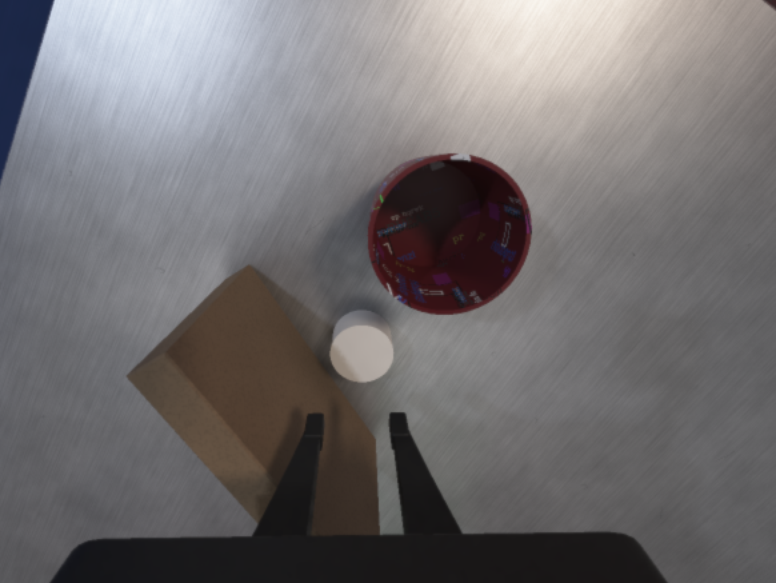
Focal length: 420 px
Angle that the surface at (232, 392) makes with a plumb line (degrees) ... 0
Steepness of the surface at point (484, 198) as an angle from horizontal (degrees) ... 86
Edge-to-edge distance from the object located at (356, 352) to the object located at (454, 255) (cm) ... 3.2
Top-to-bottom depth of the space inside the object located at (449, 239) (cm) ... 6.1
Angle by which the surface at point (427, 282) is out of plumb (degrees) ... 3
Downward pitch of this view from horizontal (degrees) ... 71
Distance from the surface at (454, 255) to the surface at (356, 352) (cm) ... 7.6
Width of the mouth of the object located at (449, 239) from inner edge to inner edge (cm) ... 6.2
